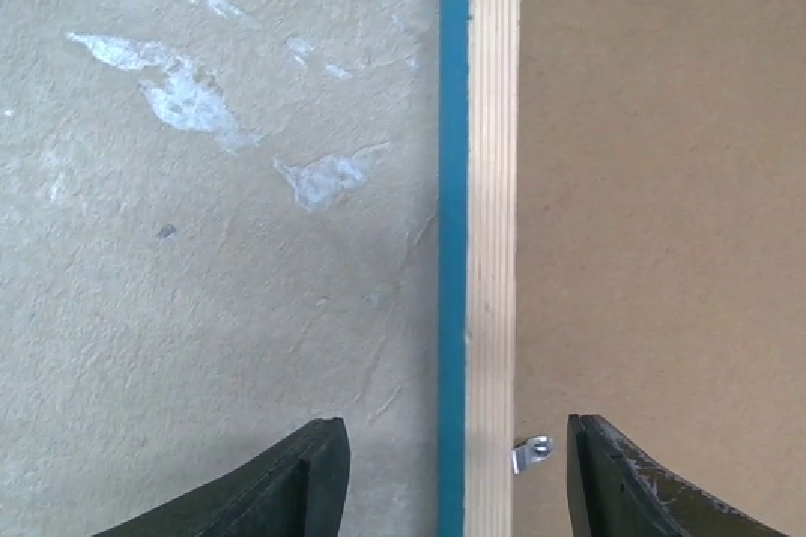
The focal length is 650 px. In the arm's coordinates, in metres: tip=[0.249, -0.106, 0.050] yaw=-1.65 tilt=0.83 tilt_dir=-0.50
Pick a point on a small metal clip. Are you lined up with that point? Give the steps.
Small metal clip: pixel (533, 450)
Going straight down, the gripper lands at: (404, 395)
Error right in the picture ~ 0.040 m
Error up in the picture ~ -0.019 m
Picture right, in the arm's axes = (cos(yaw), sin(yaw)) = (cos(-1.65), sin(-1.65)) = (-0.079, -0.997)
Picture up, in the arm's axes = (-sin(yaw), cos(yaw)) = (0.997, -0.079)
Move = error right * picture right + error up * picture up = 0.040 * (-0.079, -0.997) + (-0.019) * (0.997, -0.079) = (-0.022, -0.038) m
Goal = tip + move = (0.249, -0.106) + (-0.022, -0.038) = (0.227, -0.144) m
Distance to move = sqrt((-0.022)**2 + (-0.038)**2) = 0.044 m
Lined up (within 0.02 m)? 0.044 >= 0.02, so no
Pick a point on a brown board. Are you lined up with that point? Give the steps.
Brown board: pixel (803, 118)
Going straight down, the gripper lands at: (404, 395)
Error right in the picture ~ 0.144 m
Error up in the picture ~ 0.091 m
Picture right, in the arm's axes = (cos(yaw), sin(yaw)) = (cos(-1.65), sin(-1.65)) = (-0.079, -0.997)
Picture up, in the arm's axes = (-sin(yaw), cos(yaw)) = (0.997, -0.079)
Move = error right * picture right + error up * picture up = 0.144 * (-0.079, -0.997) + 0.091 * (0.997, -0.079) = (0.079, -0.151) m
Goal = tip + move = (0.249, -0.106) + (0.079, -0.151) = (0.328, -0.257) m
Distance to move = sqrt(0.079**2 + (-0.151)**2) = 0.170 m
Lined up (within 0.02 m)? 0.170 >= 0.02, so no
